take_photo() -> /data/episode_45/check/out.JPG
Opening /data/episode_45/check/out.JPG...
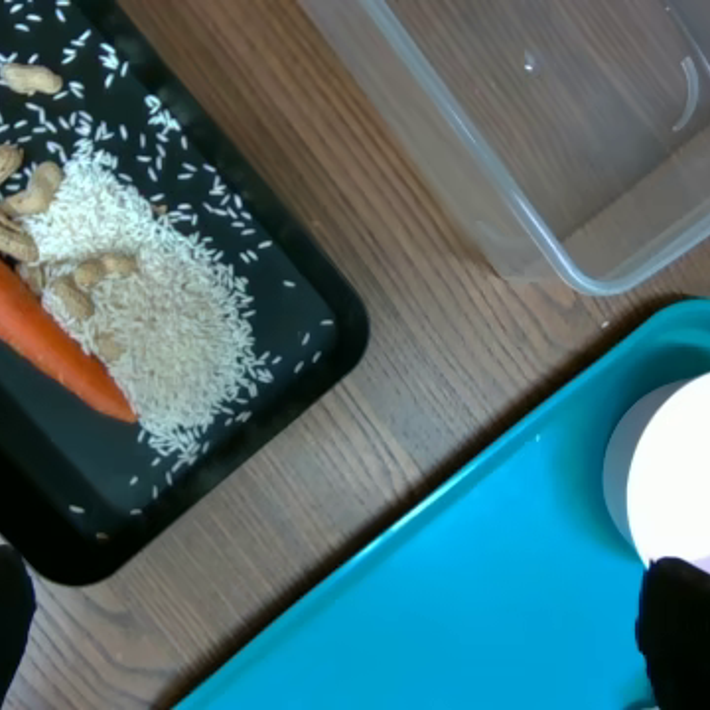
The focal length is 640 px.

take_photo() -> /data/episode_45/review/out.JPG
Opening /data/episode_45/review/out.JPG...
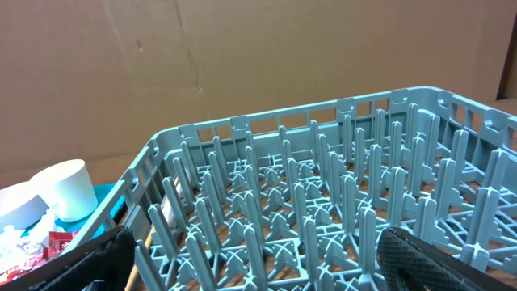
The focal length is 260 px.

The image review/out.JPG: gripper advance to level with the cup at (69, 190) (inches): 10.1
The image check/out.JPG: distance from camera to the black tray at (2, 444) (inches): 12.1
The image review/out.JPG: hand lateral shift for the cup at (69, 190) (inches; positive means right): -11.2
